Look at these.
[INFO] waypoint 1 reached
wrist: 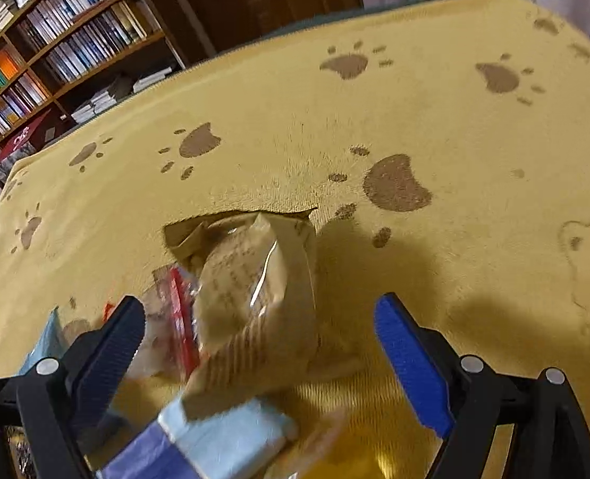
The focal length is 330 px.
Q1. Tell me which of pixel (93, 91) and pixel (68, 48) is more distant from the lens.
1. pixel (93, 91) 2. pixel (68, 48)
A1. 1

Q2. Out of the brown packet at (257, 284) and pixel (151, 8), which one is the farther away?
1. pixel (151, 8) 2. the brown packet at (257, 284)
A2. 1

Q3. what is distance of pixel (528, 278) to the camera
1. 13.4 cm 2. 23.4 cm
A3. 1

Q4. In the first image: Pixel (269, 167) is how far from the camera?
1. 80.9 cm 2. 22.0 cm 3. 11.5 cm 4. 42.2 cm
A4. 2

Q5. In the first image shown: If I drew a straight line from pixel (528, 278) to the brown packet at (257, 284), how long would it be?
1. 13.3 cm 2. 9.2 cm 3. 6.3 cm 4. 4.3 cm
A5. 1

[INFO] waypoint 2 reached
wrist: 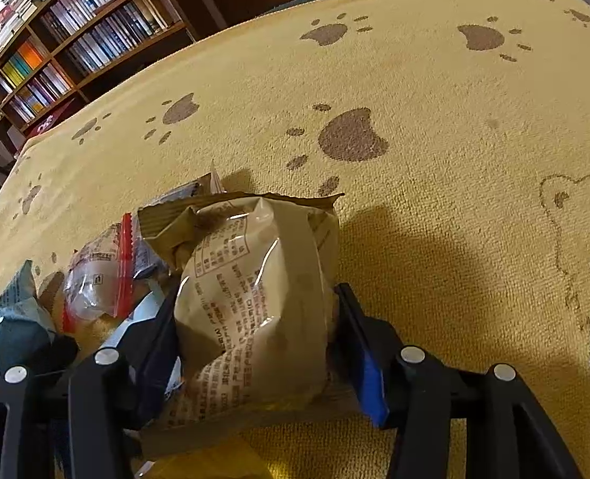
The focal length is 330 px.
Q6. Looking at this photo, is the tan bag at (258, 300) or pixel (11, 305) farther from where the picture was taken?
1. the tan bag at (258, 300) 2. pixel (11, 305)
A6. 2

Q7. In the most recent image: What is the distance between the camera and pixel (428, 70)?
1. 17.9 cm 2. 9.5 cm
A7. 1

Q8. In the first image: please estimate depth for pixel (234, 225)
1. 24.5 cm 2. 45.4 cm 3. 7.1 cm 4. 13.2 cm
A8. 4

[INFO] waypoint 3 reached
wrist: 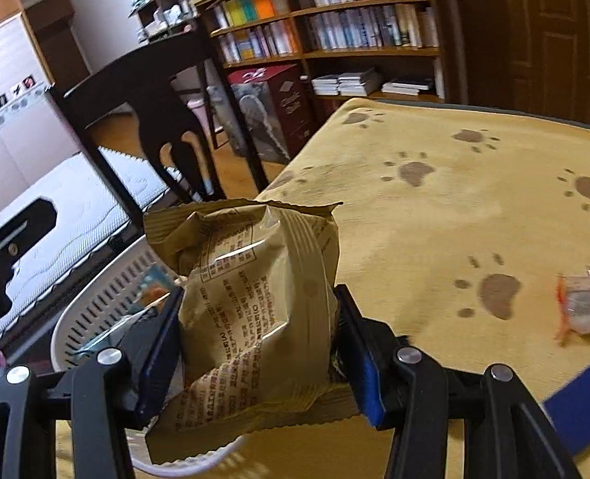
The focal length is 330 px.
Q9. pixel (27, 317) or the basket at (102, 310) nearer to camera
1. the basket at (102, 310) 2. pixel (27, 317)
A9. 1

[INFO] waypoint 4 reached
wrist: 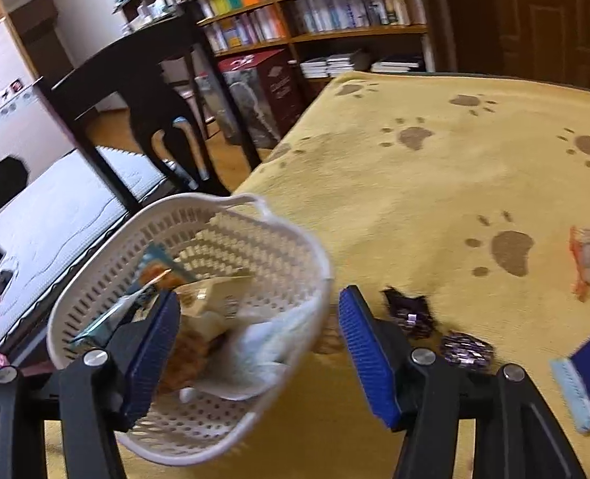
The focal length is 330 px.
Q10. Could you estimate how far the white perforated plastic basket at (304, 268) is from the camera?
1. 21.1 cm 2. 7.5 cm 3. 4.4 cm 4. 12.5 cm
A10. 1

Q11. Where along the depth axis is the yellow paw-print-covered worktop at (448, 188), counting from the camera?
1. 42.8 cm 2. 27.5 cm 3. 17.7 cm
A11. 2

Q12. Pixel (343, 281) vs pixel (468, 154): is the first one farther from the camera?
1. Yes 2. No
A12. 2

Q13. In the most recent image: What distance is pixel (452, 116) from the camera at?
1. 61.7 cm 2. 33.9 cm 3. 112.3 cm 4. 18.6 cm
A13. 2

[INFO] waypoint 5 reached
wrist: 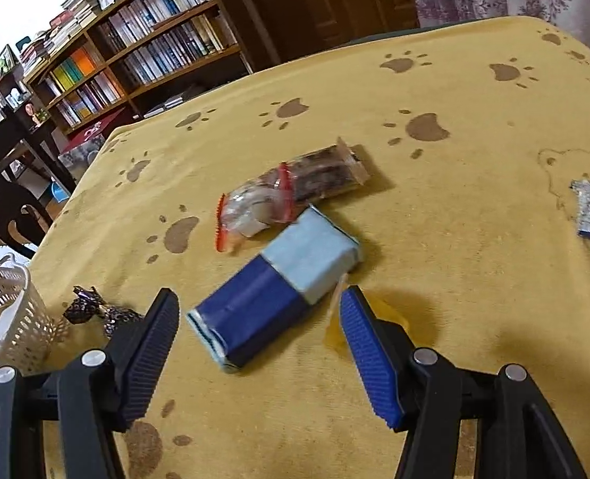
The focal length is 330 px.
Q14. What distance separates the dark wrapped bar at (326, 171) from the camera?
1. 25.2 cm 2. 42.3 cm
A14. 1

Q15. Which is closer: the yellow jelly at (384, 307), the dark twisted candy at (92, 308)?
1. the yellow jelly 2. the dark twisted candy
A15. 1

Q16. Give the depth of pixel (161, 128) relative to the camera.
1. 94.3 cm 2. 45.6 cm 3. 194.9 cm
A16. 2

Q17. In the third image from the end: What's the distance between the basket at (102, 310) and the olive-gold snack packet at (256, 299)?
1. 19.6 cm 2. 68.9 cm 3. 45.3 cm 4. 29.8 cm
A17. 1

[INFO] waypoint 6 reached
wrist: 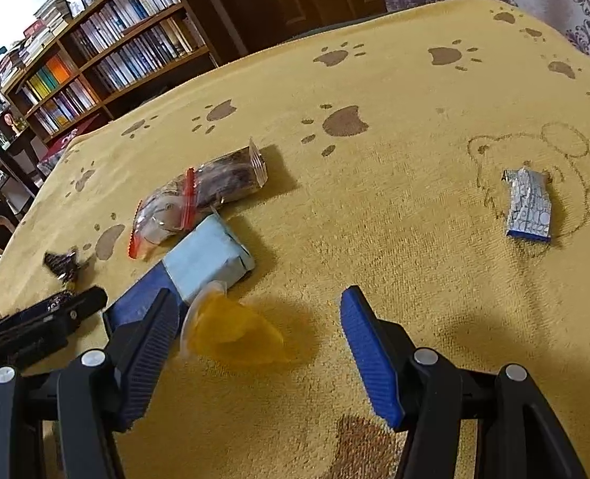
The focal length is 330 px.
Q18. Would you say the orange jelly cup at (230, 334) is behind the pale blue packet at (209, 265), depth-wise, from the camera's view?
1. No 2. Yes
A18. 1

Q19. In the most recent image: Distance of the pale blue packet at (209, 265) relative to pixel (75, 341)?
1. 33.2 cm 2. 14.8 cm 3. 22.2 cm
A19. 2

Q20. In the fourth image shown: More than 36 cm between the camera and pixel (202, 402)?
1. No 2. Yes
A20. 1

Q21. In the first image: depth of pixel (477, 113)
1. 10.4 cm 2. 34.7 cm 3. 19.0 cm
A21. 3

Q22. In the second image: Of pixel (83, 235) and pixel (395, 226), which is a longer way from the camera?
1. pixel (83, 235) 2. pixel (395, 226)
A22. 1

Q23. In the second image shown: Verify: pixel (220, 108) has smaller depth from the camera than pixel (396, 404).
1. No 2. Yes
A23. 1

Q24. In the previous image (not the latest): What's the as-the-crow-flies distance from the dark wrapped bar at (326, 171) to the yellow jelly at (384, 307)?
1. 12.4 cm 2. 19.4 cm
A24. 1

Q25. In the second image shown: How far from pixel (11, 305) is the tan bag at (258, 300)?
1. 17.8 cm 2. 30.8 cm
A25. 1

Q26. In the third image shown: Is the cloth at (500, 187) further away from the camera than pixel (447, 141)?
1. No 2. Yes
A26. 1

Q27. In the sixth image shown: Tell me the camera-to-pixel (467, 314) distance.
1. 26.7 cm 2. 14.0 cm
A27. 2

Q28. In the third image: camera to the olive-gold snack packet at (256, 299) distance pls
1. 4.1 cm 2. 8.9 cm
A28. 2

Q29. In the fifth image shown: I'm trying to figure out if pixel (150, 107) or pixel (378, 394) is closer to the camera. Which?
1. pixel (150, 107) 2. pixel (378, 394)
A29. 2

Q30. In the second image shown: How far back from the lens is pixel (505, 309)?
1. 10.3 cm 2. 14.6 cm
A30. 1

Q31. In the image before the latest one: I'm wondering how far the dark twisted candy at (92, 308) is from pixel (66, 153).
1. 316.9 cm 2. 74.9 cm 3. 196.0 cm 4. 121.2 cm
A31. 3

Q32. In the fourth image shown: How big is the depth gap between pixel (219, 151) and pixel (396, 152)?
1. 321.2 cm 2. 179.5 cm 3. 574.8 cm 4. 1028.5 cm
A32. 2

